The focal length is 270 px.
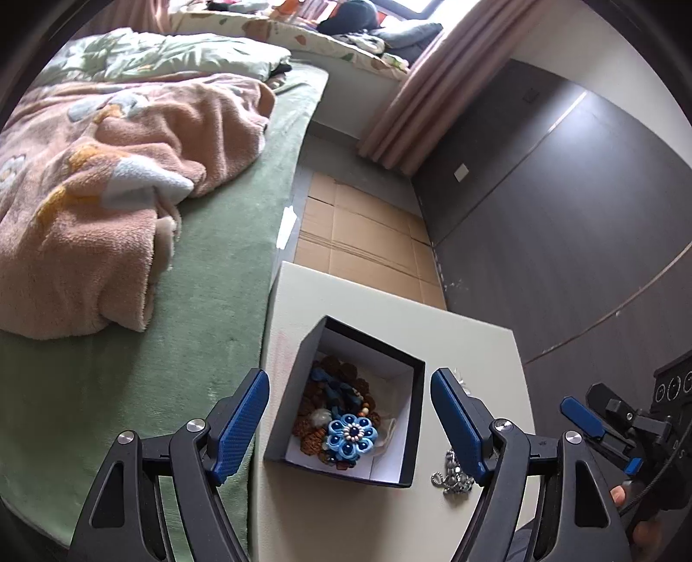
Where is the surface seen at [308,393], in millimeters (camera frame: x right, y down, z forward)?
(-32, 76, 208)

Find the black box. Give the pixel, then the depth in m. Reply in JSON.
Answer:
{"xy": [415, 415], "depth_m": 0.203}

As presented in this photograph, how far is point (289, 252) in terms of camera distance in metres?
0.885

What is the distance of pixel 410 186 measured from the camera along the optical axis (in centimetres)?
163.3

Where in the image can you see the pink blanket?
(108, 181)

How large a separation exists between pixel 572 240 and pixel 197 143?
0.978m

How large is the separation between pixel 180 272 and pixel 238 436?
8.09 inches

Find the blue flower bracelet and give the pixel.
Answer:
[351,433]

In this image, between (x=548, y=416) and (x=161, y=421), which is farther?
(x=548, y=416)

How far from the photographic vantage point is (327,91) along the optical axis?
119.2 centimetres

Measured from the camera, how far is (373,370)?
249 mm

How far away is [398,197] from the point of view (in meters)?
1.466

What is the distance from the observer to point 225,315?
0.226 metres

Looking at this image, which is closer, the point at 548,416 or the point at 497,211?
the point at 548,416

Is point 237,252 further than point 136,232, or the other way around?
point 237,252

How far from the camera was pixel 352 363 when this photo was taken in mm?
246

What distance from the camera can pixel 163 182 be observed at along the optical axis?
0.618 ft

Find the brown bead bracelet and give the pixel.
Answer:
(342, 376)

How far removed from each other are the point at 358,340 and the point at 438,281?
106.6 cm

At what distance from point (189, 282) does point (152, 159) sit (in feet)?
0.448

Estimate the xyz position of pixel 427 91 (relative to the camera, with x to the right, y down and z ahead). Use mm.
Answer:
(424, -1118, 1056)
